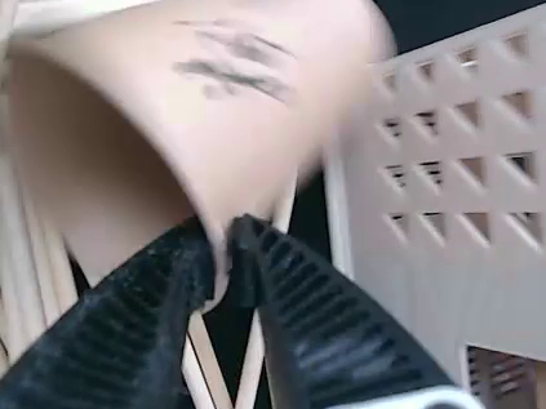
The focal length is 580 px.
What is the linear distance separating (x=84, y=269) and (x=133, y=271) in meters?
0.060

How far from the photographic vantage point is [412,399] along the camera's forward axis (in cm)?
8.4

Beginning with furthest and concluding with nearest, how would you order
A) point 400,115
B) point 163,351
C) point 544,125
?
1. point 400,115
2. point 544,125
3. point 163,351

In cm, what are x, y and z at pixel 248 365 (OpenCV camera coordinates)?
(-0.8, 5.4, 20.3)

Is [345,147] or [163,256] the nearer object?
[163,256]

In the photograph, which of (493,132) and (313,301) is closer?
(313,301)

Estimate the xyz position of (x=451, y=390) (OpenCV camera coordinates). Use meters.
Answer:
(0.025, 0.026, 0.086)

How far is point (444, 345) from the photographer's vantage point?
0.188 m

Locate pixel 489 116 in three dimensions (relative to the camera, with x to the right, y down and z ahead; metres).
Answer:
(0.062, -0.025, 0.168)

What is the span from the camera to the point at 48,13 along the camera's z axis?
0.551 feet

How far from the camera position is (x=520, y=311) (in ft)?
0.538

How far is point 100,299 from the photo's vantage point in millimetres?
106

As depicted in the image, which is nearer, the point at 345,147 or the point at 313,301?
the point at 313,301

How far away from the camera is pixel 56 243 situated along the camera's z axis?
0.168 m

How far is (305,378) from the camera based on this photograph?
9.0 cm

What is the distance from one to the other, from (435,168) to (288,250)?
86mm

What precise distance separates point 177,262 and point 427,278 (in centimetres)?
10.1

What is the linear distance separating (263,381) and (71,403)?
5.14 inches

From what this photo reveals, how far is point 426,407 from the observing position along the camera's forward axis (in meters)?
0.083

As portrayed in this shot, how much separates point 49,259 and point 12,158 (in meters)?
0.031

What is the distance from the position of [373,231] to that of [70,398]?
143 mm

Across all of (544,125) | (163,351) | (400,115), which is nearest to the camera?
(163,351)

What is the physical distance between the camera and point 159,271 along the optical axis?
0.115m
